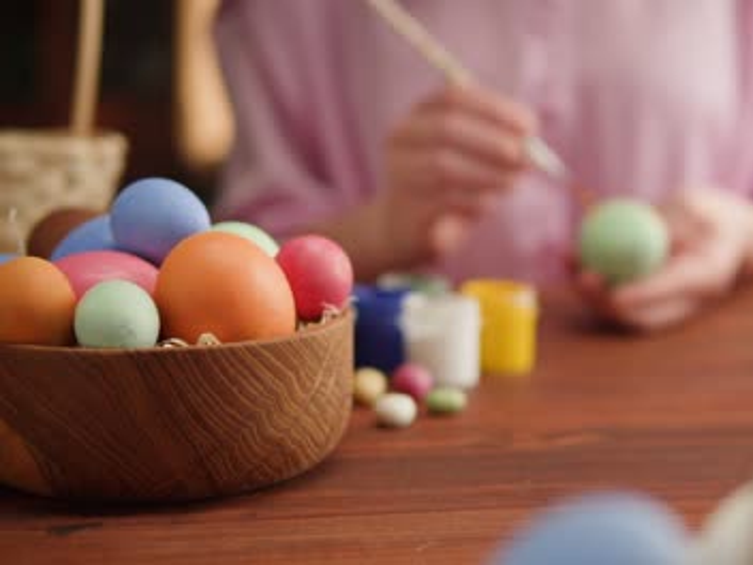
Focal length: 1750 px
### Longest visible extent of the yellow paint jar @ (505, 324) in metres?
0.044 metres

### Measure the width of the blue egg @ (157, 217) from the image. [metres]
0.035 metres

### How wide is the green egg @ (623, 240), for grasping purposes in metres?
0.041 metres

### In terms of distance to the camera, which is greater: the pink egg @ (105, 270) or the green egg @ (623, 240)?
the green egg

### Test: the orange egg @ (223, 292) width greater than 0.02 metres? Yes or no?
yes

